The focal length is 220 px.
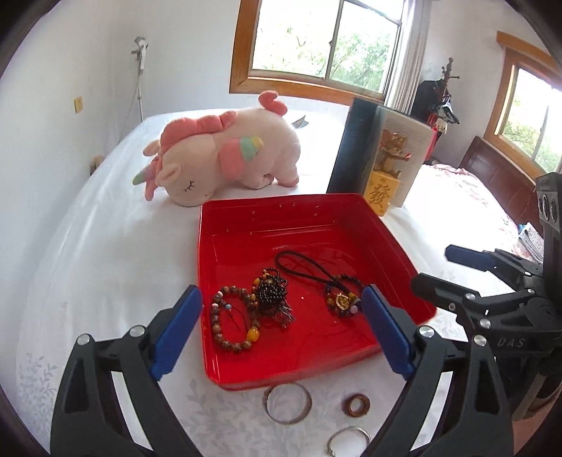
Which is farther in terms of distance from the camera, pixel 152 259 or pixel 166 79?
pixel 166 79

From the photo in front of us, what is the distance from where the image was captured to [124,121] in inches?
44.75

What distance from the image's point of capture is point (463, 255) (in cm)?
15.7

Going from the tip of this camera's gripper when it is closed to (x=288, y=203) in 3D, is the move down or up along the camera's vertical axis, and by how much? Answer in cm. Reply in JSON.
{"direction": "up", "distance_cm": 7.5}

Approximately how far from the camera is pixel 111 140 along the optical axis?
1.135m

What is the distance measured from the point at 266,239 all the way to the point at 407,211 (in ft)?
1.130

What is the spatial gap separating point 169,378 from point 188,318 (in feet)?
0.507

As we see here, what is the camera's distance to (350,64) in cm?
148.1

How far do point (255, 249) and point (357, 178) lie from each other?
204 millimetres

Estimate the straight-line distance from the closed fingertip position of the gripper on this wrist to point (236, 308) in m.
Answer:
0.136

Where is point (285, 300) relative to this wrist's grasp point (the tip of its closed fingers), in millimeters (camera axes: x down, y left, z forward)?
(46, -4, 111)

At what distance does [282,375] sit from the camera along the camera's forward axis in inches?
5.48

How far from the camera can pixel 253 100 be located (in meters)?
1.488

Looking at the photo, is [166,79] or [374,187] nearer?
[374,187]

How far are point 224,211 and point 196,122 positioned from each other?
14.9cm

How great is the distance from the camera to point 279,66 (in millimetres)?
1408

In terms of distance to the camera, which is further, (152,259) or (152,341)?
(152,259)

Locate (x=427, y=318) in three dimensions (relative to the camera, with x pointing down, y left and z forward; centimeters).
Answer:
(9.7, -16.2, 18.5)

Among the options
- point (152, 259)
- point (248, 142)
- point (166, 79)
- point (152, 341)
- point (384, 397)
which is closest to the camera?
point (152, 341)

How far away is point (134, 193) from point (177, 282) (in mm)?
261

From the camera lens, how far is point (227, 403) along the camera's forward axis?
6.29 inches

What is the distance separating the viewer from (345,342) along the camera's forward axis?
8.85 inches

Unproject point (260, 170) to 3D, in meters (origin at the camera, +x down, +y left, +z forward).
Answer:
(-0.109, 0.040, 0.379)

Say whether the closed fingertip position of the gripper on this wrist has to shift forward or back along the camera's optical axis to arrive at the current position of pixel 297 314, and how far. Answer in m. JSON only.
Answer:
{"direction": "forward", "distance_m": 0.116}

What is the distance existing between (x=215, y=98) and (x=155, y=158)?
1438mm

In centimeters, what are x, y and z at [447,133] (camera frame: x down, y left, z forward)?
(-114.9, -194.9, 179.6)

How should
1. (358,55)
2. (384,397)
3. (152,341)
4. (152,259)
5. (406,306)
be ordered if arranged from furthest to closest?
(358,55), (152,259), (406,306), (384,397), (152,341)
